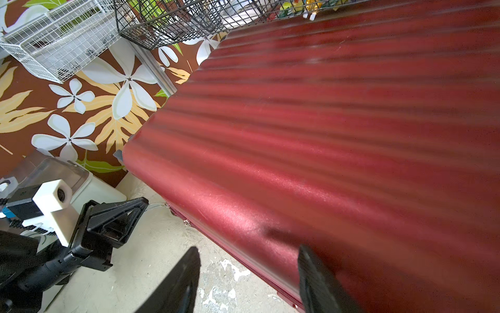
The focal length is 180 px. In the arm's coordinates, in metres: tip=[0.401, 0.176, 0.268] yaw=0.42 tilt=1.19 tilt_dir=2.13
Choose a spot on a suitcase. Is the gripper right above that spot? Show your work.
Suitcase: pixel (325, 138)
Going straight down, the gripper lands at: (263, 265)
Offset right in the image ≈ 0.056 m
Offset up in the image ≈ 0.066 m
Image right, in the arm's axes = (cos(yaw), sin(yaw)) = (cos(0.42), sin(0.42)) = (0.913, 0.408)
Image up, in the arm's axes = (-sin(yaw), cos(yaw)) = (-0.408, 0.913)
Move = offset right × image right + offset up × image up = 0.056 × (0.913, 0.408) + 0.066 × (-0.408, 0.913) = (0.024, 0.083) m
Target = tip + move = (0.401, 0.176) + (0.024, 0.083) = (0.425, 0.259) m
Length of the move = √(0.024² + 0.083²) = 0.086 m
Lined up (within 0.02 m)? 0.086 ≥ 0.02, so no
